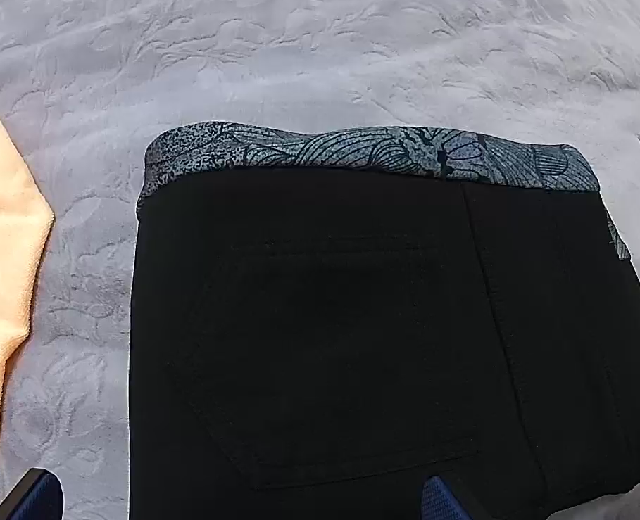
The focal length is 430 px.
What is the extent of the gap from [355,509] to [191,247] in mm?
132

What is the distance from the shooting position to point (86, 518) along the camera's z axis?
0.584ft

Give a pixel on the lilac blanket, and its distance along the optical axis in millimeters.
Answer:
(236, 43), 331 millimeters

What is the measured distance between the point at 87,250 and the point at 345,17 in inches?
11.63

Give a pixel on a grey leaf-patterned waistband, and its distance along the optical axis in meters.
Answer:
(369,155), 0.220 meters

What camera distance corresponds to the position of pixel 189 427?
0.15 meters

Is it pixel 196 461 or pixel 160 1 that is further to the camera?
pixel 160 1

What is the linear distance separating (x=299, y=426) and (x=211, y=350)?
0.05 m

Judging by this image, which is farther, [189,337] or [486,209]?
[486,209]

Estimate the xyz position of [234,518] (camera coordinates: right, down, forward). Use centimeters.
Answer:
(-3.0, 9.8, 14.2)

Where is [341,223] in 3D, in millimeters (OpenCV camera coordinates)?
(10, -17, 204)

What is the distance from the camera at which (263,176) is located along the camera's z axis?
20.5 centimetres

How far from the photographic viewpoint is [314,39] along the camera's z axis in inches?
13.25

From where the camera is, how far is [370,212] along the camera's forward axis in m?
0.21

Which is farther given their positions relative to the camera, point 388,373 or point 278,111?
point 278,111

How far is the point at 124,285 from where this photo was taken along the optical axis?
0.764 feet

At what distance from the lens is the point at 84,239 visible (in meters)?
0.24

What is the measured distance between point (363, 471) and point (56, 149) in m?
0.29

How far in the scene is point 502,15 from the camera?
0.39m
